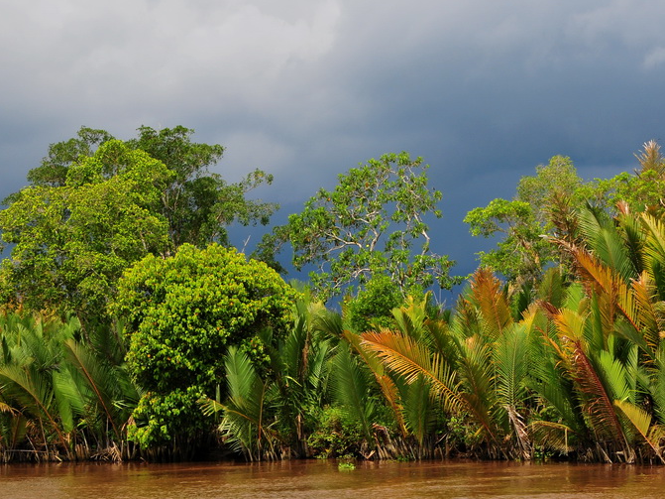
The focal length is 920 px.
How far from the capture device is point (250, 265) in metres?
19.1

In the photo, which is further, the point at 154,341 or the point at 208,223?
the point at 208,223

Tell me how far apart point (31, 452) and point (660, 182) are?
1499 cm

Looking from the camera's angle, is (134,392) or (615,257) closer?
(615,257)

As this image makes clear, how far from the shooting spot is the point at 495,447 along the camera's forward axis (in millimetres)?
16696

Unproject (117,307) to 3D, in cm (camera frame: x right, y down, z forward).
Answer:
(-452, 121, 1958)

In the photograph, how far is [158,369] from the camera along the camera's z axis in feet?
59.4

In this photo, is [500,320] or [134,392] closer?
[500,320]

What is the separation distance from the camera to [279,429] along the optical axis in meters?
18.7

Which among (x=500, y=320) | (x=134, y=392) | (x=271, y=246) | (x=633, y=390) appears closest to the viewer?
(x=633, y=390)

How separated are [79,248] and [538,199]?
23962mm

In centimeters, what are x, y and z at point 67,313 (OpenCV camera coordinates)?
(-662, 161, 2335)

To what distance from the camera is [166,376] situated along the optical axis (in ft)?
59.4

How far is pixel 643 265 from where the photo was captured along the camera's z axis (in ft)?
51.6

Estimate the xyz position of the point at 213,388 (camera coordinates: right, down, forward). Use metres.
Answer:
(-2.37, 2.77, 18.45)

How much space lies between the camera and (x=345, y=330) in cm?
1729

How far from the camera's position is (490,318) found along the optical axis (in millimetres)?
16685

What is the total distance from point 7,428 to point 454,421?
33.3ft

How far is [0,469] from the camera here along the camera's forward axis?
64.4ft

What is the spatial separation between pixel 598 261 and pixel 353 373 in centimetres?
506

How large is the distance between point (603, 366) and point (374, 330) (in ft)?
18.6

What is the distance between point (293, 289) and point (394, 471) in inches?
204

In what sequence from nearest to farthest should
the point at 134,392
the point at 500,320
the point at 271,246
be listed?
1. the point at 500,320
2. the point at 134,392
3. the point at 271,246
